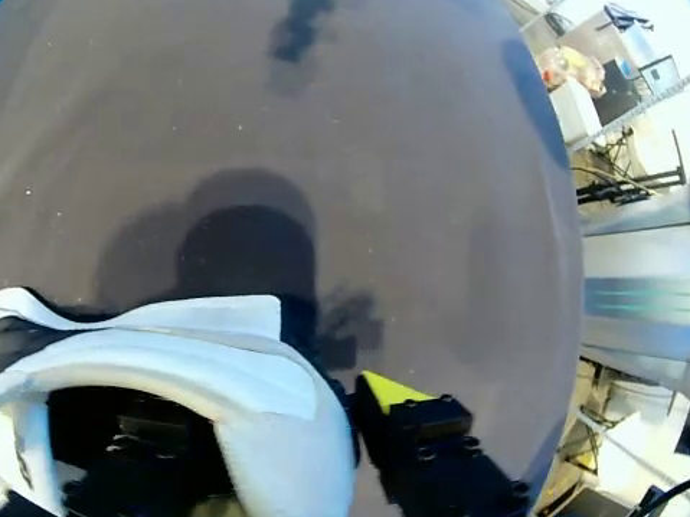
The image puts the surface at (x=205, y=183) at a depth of 14.1 centimeters.
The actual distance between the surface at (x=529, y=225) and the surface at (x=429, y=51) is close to 15.6 centimeters.
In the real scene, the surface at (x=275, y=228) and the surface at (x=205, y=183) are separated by 4.4 centimeters, point to point.
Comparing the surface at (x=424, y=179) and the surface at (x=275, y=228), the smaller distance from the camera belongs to the surface at (x=275, y=228).
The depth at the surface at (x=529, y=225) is 21.2 centimeters.
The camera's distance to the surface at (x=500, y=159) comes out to 20.6 centimeters.
